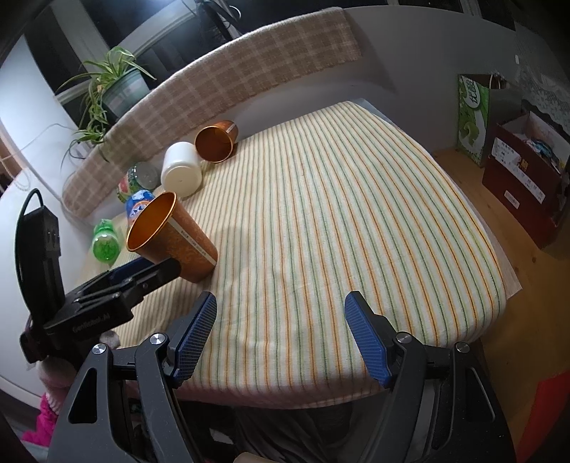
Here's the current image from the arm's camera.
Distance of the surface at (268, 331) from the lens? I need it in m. 0.167 m.
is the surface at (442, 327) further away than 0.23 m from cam Nope.
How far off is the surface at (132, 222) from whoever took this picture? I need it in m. 0.258 m.
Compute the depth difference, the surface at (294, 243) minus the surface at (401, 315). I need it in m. 0.077 m.
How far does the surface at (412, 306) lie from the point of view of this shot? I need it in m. 0.132 m.
